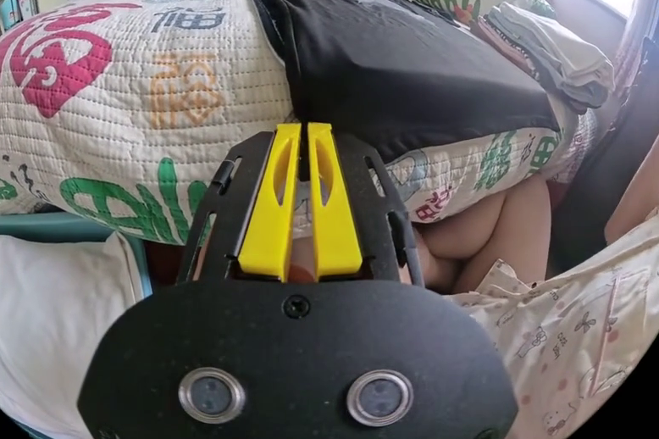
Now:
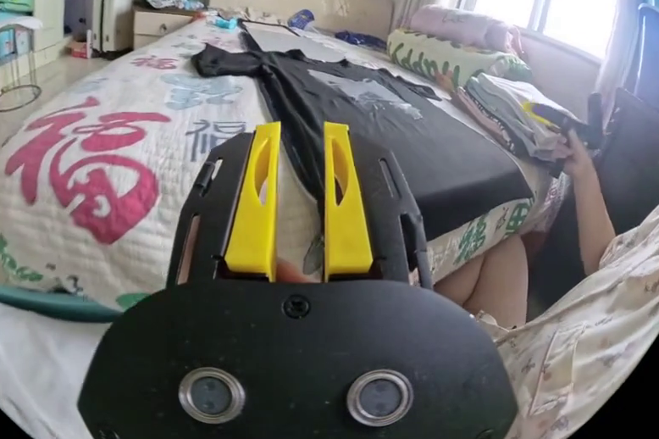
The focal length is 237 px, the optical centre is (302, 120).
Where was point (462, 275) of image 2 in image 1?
[480, 212]
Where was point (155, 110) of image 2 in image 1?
[128, 2]
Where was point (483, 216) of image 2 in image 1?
[508, 134]
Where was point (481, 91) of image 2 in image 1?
[503, 20]
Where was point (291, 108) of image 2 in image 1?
out of view
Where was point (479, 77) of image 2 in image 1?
[502, 6]
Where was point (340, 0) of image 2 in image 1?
out of view
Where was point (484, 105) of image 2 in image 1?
[506, 34]
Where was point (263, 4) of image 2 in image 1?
out of view
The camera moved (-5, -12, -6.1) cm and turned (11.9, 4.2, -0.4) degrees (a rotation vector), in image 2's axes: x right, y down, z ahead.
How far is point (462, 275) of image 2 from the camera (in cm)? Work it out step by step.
Match in image 1: (480, 212)
Lens distortion: too large to triangulate
Depth by eye ≈ 57.8 cm
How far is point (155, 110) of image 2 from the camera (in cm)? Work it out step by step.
Match in image 1: (128, 2)
Lens distortion: too large to triangulate
Depth by eye ≈ 38.9 cm
